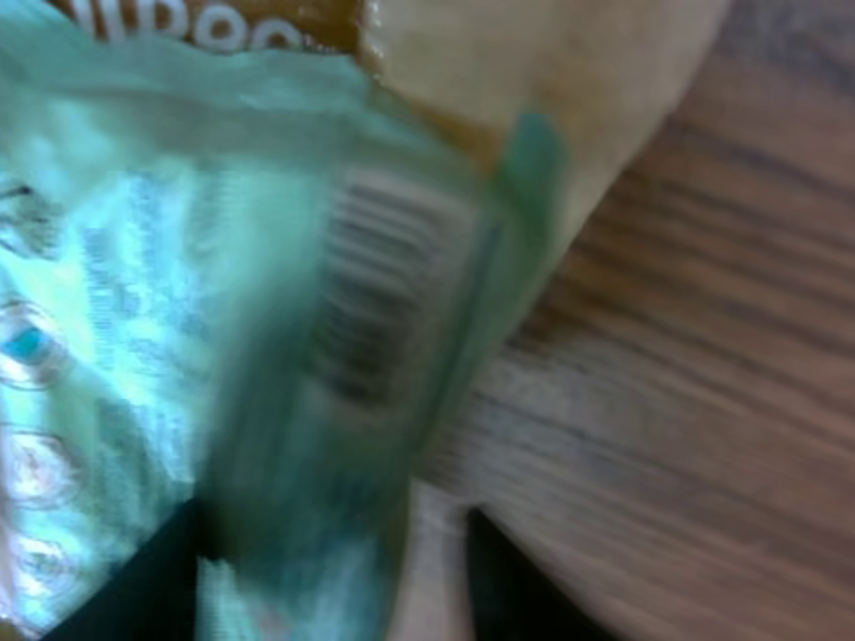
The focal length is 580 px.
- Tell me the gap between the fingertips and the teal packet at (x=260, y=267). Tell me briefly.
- About 0.050m from the teal packet at (x=260, y=267).
